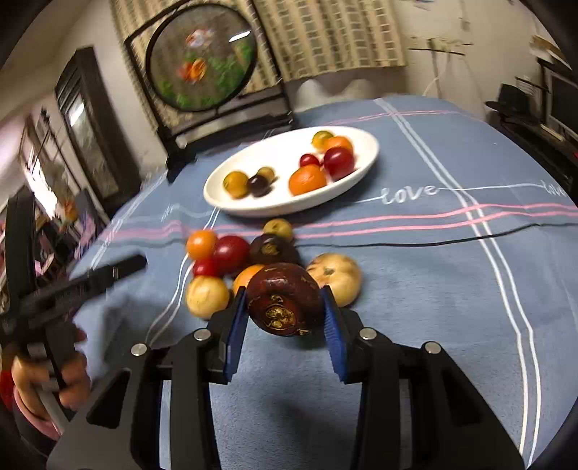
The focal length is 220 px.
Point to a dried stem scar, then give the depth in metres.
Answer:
(279, 317), 0.106 metres

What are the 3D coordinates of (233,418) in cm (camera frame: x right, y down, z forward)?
(-3.5, 11.9, 10.6)

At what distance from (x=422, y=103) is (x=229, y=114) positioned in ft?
1.562

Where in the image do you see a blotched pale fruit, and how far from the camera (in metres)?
[335, 276], 0.141 metres

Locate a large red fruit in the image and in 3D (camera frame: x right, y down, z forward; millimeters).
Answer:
(231, 253), at (-48, 15, 191)

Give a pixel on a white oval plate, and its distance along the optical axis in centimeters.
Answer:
[289,208], 21.8 centimeters

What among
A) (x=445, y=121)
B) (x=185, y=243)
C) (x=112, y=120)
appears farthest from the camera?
(x=112, y=120)

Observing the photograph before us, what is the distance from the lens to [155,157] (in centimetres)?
131.4

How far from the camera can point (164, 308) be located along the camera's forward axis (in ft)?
0.652

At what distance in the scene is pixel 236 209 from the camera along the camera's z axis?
228 mm

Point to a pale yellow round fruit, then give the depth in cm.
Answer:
[207,296], 16.1 cm

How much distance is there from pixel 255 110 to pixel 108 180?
1235 mm

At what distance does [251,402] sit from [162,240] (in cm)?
26.4

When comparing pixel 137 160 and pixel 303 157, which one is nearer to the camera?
pixel 303 157

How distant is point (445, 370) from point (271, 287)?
0.086 meters

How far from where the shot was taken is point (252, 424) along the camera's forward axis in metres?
0.101

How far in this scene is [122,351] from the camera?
0.165m

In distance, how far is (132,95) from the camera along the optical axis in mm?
984

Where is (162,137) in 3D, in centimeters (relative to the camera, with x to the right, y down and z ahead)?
(-33.1, -26.4, 48.6)

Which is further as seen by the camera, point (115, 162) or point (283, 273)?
point (115, 162)

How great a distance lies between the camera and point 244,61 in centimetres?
36.7

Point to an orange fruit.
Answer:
(247, 276)

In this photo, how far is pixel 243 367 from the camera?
0.451 feet
